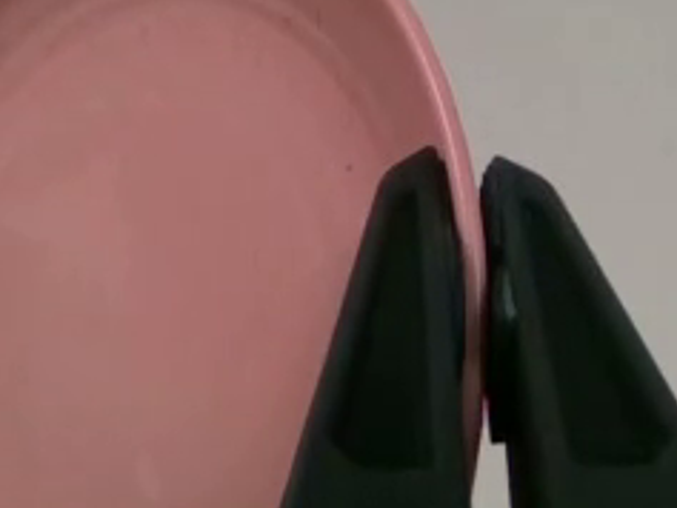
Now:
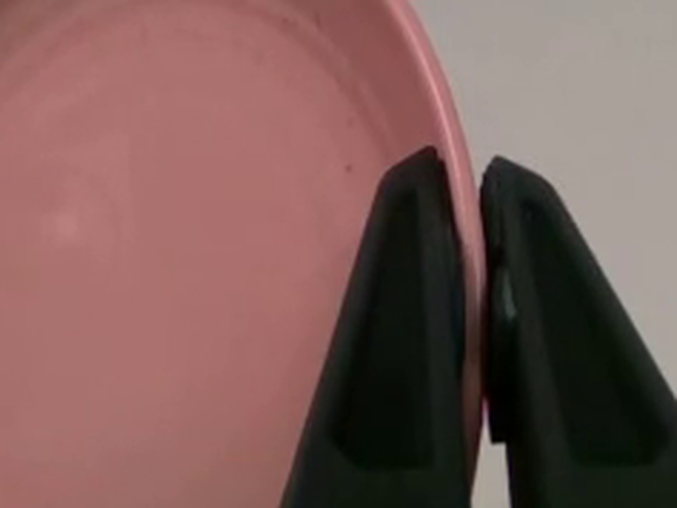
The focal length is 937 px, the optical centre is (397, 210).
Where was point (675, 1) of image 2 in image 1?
[636, 27]
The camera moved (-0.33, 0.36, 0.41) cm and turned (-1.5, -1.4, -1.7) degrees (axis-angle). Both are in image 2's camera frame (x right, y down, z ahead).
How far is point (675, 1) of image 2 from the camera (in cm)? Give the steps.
Same point in image 1: (636, 27)
Lens distortion: small
Without the rotation = (636, 27) rotated by (1.5, 1.4, 1.7) degrees = (668, 8)
Parallax in x = 668 − 675 = -7 px, too small to triangulate
Depth by eye ≈ 55.6 cm
